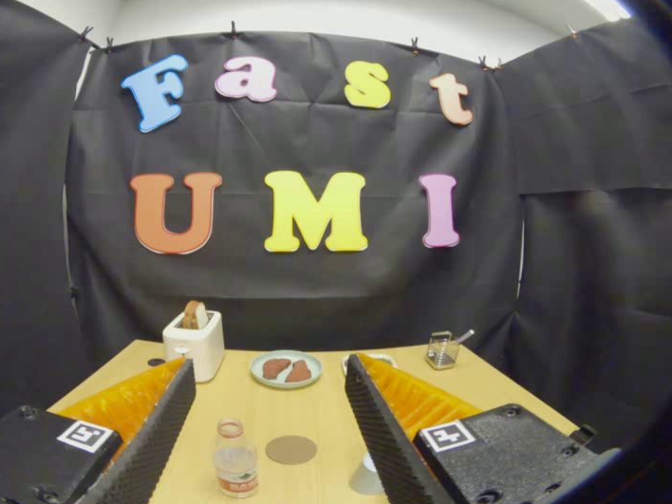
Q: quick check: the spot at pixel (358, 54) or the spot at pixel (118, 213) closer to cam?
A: spot at pixel (118, 213)
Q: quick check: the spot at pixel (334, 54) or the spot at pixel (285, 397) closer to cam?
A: spot at pixel (285, 397)
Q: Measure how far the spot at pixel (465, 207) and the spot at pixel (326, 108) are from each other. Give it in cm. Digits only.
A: 67.2
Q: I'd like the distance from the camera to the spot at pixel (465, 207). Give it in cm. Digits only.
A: 113.5
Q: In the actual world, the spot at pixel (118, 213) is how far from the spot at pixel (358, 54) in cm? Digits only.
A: 117.8
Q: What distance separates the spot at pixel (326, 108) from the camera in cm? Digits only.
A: 101.6
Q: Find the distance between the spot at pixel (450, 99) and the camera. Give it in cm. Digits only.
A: 111.9
